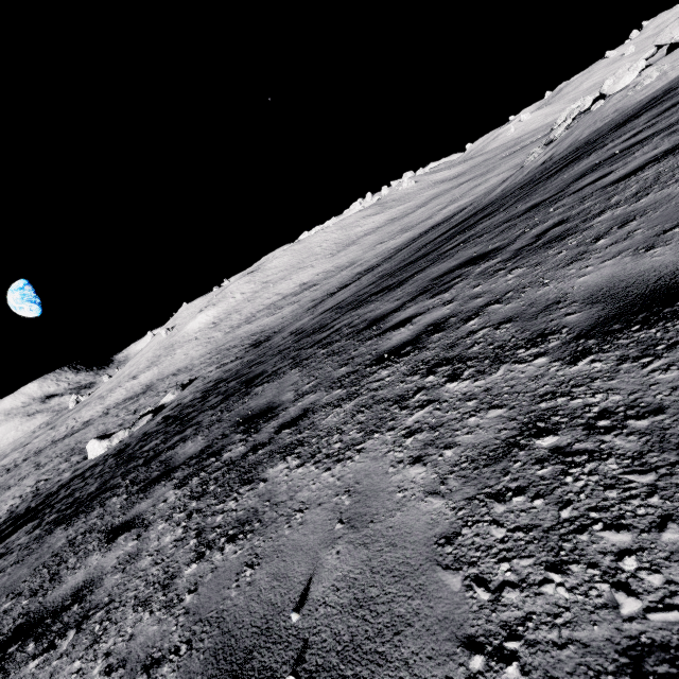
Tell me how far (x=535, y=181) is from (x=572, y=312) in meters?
10.2

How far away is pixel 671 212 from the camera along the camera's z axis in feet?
8.87

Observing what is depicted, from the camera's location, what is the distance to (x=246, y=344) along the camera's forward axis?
34.3m

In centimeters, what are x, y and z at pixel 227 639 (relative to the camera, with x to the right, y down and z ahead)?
(-49, 132, 149)

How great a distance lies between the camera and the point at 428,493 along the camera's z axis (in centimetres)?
156

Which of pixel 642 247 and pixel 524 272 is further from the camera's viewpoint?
pixel 524 272

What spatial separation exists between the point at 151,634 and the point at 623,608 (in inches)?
86.3

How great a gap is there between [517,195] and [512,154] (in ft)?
220

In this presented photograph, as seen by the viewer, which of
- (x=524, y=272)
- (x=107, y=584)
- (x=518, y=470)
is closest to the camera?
(x=518, y=470)

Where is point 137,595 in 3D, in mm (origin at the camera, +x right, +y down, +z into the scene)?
(-1364, 1729, 2291)

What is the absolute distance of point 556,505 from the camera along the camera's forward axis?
1.16 meters

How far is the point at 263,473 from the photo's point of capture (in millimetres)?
2859

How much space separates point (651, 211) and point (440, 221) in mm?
36047

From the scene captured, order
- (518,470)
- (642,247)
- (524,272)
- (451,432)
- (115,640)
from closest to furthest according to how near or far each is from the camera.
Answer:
(518,470), (451,432), (115,640), (642,247), (524,272)

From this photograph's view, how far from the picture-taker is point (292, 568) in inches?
64.9

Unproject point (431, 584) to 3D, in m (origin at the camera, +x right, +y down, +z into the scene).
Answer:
(0.32, 0.85, 1.17)

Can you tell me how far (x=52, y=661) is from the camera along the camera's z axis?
7.16ft

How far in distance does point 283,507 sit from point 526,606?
155cm

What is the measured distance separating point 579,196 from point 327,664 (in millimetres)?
6305

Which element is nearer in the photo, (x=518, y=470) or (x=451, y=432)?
(x=518, y=470)

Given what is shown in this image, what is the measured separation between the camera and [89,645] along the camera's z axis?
6.87ft

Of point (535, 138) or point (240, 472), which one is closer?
point (240, 472)

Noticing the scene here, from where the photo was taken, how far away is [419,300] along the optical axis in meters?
5.23
